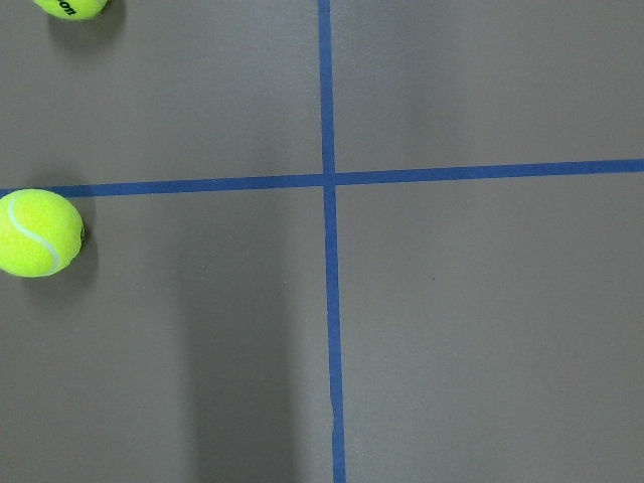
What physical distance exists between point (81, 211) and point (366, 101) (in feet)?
0.842

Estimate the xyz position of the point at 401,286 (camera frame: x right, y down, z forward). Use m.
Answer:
(0.065, 0.038, 0.376)

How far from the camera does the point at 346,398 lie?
37.8 centimetres

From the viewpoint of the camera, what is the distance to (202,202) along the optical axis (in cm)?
38.6

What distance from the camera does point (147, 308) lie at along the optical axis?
1.272 feet

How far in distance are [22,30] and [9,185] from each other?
0.441 feet

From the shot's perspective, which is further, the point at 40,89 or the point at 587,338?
the point at 40,89

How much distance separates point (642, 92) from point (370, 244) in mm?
247

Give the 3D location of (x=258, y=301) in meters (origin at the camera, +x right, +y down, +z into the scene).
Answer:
(-0.053, 0.051, 0.383)

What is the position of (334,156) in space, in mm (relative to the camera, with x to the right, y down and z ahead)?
(10, -68, 381)

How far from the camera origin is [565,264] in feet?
1.211

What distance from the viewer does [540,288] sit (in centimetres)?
37.0

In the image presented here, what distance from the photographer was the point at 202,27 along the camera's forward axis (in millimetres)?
389

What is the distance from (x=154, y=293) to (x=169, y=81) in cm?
17.9

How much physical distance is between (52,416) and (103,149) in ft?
0.754

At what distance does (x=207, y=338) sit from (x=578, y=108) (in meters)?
0.353

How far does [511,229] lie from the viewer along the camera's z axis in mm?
372

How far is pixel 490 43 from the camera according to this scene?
14.75 inches

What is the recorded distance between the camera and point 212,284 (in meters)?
0.385

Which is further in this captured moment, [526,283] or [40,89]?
[40,89]
